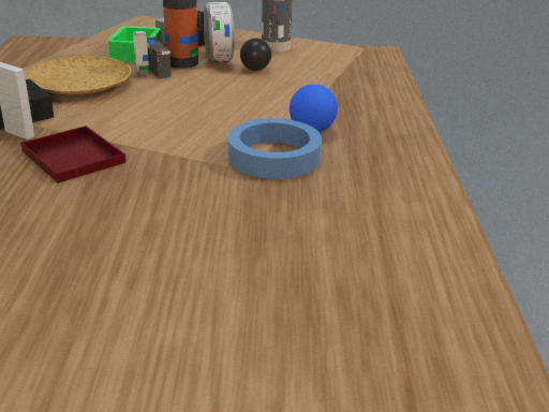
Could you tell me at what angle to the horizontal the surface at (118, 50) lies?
Around 90°.
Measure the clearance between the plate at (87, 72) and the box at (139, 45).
Around 1.0 centimeters.
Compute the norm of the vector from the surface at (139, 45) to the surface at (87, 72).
Around 8.6 centimeters.
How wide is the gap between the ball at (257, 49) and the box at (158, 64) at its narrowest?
Around 10.1 centimeters.
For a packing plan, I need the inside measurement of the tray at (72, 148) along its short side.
Around 7.4 centimeters.
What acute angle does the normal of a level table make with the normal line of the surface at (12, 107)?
Around 90°.
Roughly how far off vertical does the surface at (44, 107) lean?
Around 0°.
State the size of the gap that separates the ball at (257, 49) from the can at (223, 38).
Around 0.9 centimeters.
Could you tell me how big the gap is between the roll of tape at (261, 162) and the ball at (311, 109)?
Around 0.5 centimeters.
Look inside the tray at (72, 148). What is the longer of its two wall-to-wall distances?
Around 8.8 centimeters.
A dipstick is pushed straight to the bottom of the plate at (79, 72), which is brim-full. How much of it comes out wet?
Around 1.2 centimeters.
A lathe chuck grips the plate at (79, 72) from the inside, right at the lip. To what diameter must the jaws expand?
Around 13.4 centimeters.
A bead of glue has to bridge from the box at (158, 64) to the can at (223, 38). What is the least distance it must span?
Around 6.2 centimeters.
